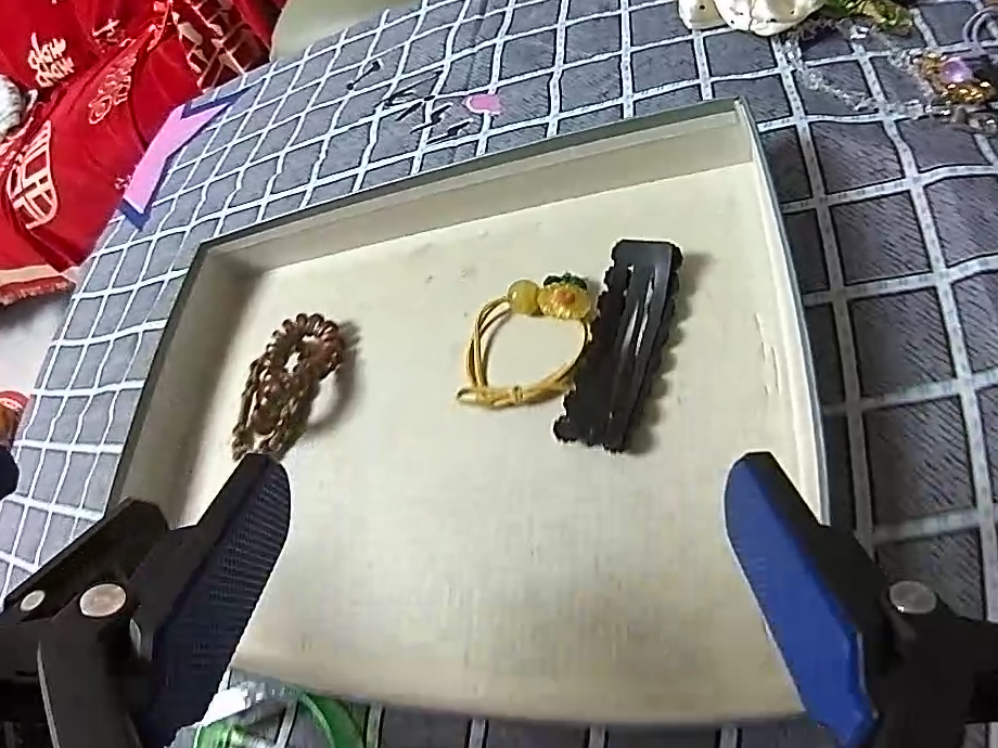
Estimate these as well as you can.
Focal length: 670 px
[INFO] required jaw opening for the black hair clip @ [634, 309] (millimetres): 26
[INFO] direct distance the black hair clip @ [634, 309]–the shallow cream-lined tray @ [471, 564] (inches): 4.1
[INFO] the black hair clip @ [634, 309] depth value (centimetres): 23.4
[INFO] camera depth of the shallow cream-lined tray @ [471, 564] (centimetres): 21.2
